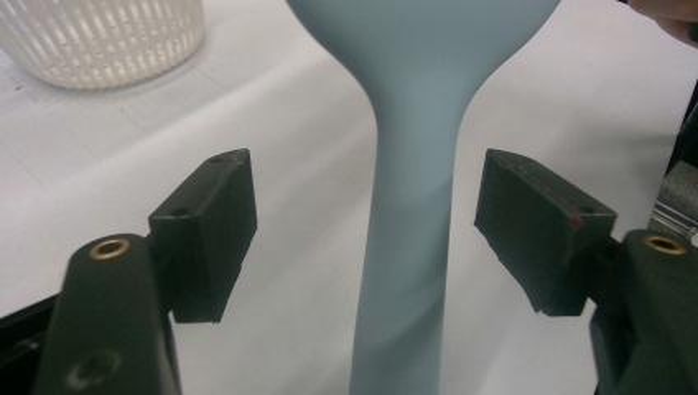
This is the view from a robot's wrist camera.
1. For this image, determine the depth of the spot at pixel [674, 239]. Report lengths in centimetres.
7.2
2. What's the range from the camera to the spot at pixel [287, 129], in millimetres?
235
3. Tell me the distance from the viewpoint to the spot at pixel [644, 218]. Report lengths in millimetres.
230
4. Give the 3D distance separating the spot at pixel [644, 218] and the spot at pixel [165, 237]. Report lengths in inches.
10.9
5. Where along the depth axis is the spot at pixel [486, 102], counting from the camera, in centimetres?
27.8
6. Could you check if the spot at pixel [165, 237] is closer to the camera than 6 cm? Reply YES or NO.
NO
